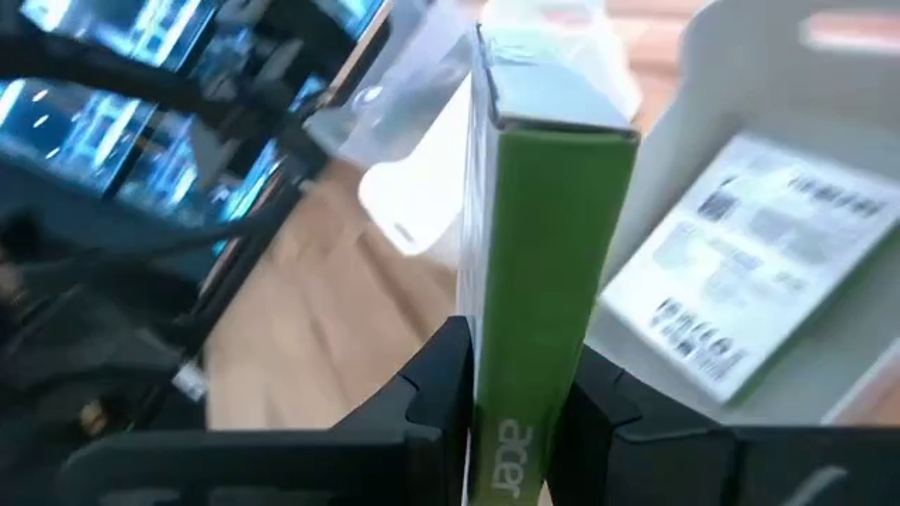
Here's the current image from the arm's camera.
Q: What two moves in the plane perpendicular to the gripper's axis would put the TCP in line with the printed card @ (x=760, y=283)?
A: Right 12.7 centimeters, down 3.0 centimeters
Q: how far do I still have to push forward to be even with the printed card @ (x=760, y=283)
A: About 9.3 centimeters
